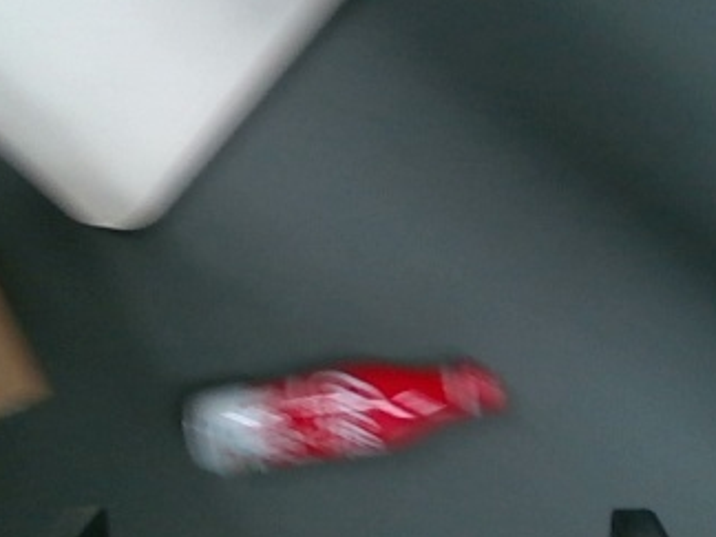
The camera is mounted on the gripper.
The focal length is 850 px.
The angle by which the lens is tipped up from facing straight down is 8°.
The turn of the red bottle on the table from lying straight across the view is 11°.
